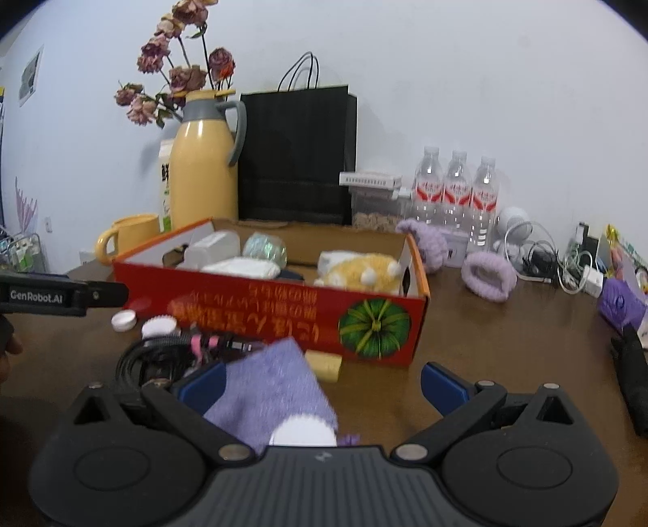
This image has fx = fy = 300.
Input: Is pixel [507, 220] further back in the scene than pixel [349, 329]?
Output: Yep.
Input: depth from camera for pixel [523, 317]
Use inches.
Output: 13.9
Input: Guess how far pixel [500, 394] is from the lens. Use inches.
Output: 3.0
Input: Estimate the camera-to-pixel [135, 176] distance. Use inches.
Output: 32.0
